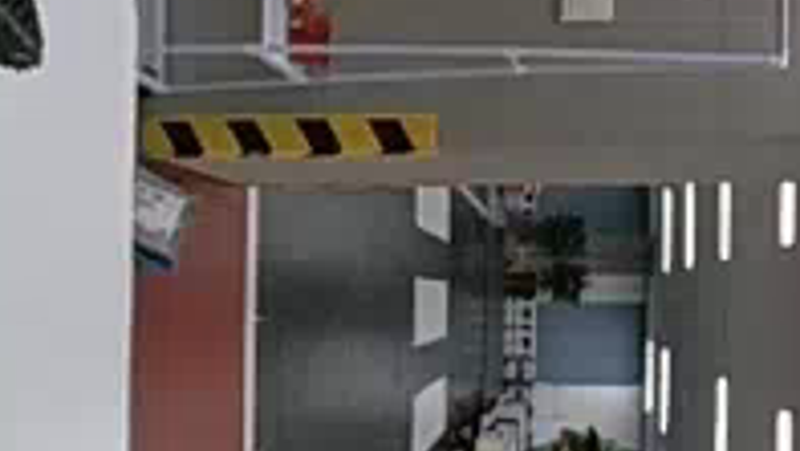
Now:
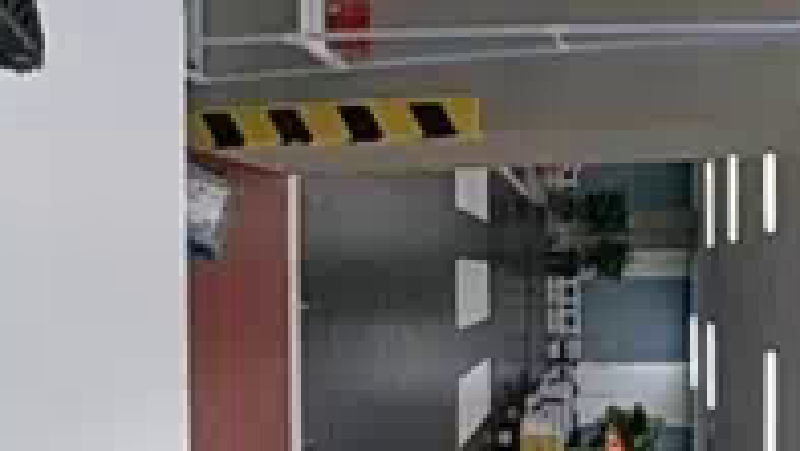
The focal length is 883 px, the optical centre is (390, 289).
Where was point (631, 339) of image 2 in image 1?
[586, 362]
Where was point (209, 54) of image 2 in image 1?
[171, 63]
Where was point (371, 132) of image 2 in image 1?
[330, 146]
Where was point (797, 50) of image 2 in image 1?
[748, 82]
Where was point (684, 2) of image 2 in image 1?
[637, 30]
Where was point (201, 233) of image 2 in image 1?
[156, 241]
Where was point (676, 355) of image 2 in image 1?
[630, 379]
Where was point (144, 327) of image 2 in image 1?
[85, 324]
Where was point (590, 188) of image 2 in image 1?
[549, 211]
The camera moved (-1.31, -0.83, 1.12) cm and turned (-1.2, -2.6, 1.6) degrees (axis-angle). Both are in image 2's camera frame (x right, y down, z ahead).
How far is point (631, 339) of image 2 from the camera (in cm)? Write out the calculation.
Match in image 1: (586, 362)
Lens distortion: small
Corrected for the turn = (586, 362) rotated by (1.2, 2.6, -1.6) degrees = (630, 338)
Shift in x = 630 - 631 = -1 px, too small to triangulate
Estimated depth ~ 1143.1 cm
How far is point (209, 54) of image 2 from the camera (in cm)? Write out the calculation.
Match in image 1: (171, 63)
Lens distortion: small
Corrected for the turn = (171, 63) rotated by (1.2, 2.6, -1.6) degrees = (206, 51)
Shift in x = 206 - 209 = -3 px, too small to triangulate
Estimated depth ~ 232.3 cm
